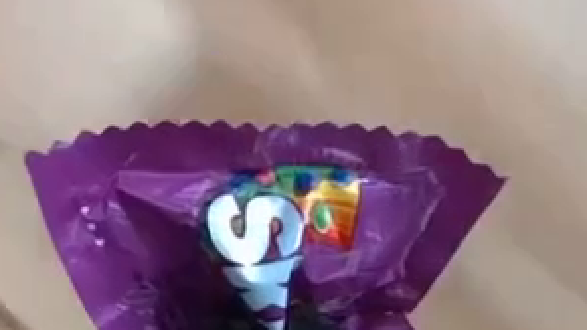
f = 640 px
(1) Please compare point x=495, y=313 and the purple packet @ x=253, y=261 and say which is nearer to the camera.
Solution: the purple packet @ x=253, y=261
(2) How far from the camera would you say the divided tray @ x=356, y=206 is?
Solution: not in this picture
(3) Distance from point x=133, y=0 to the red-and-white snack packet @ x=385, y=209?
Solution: red-and-white snack packet not found
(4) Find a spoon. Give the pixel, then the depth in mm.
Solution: not in view
